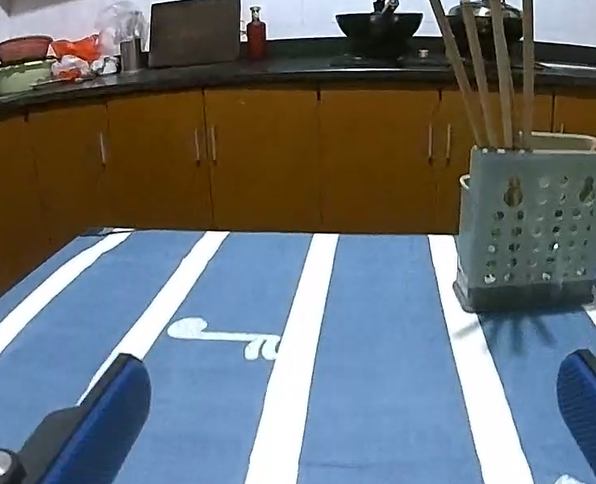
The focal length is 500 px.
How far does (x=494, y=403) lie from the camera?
0.295 metres

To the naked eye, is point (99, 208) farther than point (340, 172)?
Yes

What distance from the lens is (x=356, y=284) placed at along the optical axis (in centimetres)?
46.8

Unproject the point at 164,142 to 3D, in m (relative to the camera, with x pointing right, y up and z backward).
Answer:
(-0.463, 0.337, -1.644)

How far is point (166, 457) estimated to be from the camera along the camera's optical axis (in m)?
0.272

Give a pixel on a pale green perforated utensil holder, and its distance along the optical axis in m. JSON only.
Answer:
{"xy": [535, 235], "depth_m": 0.374}

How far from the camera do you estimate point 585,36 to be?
5.740ft

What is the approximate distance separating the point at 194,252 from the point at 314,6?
170.0 centimetres

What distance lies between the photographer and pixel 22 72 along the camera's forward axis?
1.900 metres

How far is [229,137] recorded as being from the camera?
160.3 centimetres

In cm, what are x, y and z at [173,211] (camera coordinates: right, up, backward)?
(-44.8, 10.5, -174.3)

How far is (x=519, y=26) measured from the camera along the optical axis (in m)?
1.493

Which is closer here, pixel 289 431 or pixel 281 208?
pixel 289 431

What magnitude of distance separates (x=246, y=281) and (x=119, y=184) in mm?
1412

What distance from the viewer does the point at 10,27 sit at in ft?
7.038

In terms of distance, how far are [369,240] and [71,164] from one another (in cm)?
153.9

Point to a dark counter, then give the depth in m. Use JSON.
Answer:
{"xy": [213, 75], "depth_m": 1.542}

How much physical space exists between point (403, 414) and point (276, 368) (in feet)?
0.329

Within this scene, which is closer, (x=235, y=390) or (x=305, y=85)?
(x=235, y=390)

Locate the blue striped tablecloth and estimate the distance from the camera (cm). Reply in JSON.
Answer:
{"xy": [374, 422], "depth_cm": 29.4}
